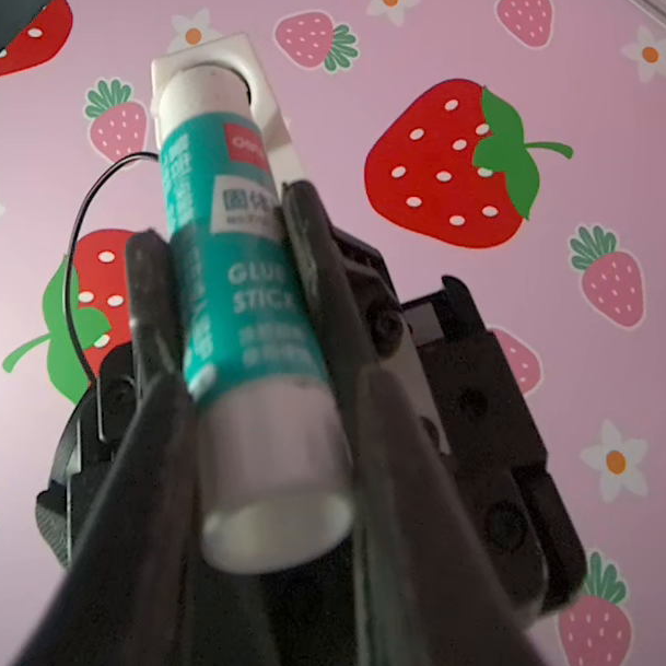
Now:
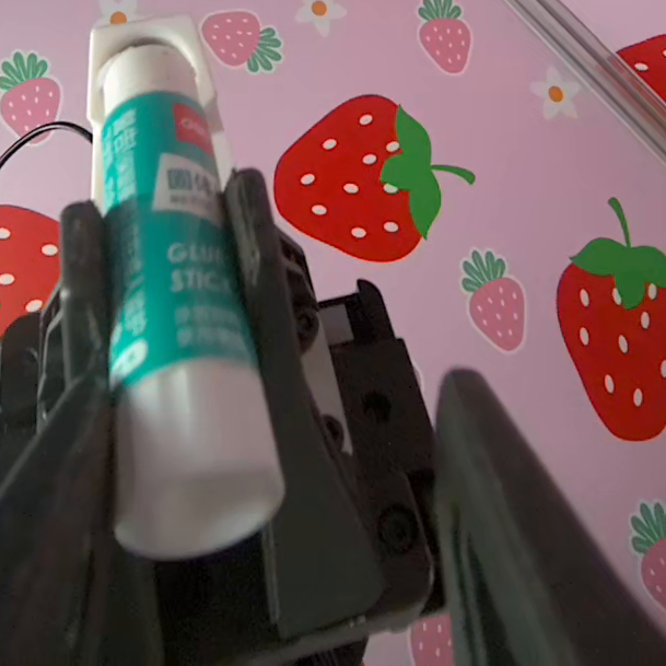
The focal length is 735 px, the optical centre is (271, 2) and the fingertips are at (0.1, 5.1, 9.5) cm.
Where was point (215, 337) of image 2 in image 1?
[281, 354]
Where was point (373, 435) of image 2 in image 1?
[471, 433]
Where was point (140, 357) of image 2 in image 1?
[210, 380]
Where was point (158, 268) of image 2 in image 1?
[220, 291]
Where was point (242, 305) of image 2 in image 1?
[306, 319]
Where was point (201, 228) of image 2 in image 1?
[260, 246]
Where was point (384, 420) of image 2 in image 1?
[481, 416]
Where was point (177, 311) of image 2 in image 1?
[242, 332]
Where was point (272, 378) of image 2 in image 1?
[342, 389]
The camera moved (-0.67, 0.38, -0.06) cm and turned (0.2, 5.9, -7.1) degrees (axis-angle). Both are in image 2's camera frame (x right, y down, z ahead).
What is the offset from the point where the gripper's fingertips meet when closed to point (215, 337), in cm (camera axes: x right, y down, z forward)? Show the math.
In image 1: (281, 354)
Lens distortion: small
Corrected for the turn = (281, 354) rotated by (-0.2, -5.9, 7.1) degrees = (161, 353)
Disparity in x = 161 - 215 = -54 px
Pixels from centre = 161 - 271 = -110 px
Depth = (focal length * move right - pixels from centre * move ahead) / disparity = (735 * (-0.67) - (-110) * (-0.06)) / (-54) = (-492.45 - 6.6) / (-54) = -499.05 / (-54) = 9.2 cm
Right of the camera ≈ -0.7 cm
Down from the camera ≈ 3.9 cm
Offset = (right, down, depth) - fingertips = (-0.7, 3.9, 9.2) - (0.1, 5.1, 9.5) = (-0.8, -1.2, -0.3) cm
Between the fingers? maybe
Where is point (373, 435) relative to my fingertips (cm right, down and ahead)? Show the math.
In image 1: (471, 433)
Lens distortion: small, but non-square pixels can throw off triangulation
Estimated depth ≈ 14.7 cm
Right of the camera ≈ 2.1 cm
Down from the camera ≈ 8.1 cm
Offset = (right, down, depth) - fingertips = (2.1, 8.1, 14.7) - (0.1, 5.1, 9.5) = (2.0, 3.0, 5.2) cm
Between the fingers? no
